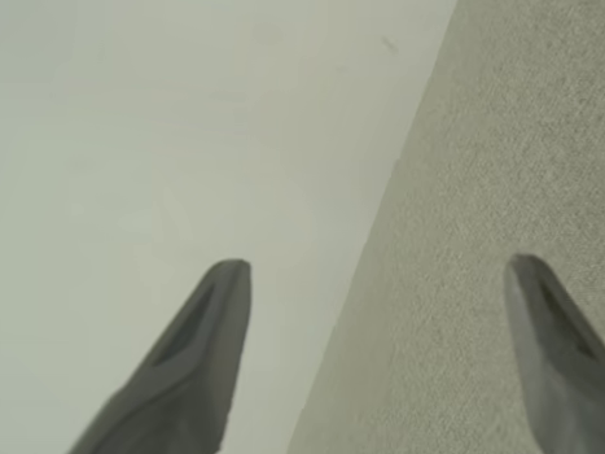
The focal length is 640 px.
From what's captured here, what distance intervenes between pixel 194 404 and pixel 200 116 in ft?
1.77

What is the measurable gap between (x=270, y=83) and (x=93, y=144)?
0.563 ft

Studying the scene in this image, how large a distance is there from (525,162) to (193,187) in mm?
456

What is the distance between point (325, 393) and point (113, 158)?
0.31 metres

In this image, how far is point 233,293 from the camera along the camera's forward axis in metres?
0.10

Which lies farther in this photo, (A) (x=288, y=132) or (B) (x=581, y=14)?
(A) (x=288, y=132)

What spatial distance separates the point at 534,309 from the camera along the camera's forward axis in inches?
3.64

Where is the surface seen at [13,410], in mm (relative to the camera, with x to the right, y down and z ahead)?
(-341, 220, 806)

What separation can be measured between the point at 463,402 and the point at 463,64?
18.1cm

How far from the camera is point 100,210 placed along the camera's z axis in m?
0.66

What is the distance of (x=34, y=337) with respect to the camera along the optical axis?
746 mm

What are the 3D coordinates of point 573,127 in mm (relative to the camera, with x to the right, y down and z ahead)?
(90, -33, 203)

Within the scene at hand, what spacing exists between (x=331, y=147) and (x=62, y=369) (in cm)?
41.4

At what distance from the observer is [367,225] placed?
671 millimetres

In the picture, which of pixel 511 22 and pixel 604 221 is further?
pixel 511 22

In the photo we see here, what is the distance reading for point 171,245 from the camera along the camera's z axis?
68.5 cm

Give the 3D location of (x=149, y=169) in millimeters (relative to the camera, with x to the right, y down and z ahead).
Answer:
(-141, -54, 637)

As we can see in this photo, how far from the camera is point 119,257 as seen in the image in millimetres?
691

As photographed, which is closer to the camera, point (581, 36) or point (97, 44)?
point (581, 36)

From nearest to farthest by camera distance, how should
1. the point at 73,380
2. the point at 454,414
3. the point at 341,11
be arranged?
the point at 454,414 → the point at 341,11 → the point at 73,380

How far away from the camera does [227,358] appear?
9.8 centimetres

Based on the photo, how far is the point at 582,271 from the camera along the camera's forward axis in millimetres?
185

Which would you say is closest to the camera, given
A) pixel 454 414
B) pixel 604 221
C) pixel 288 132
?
pixel 604 221
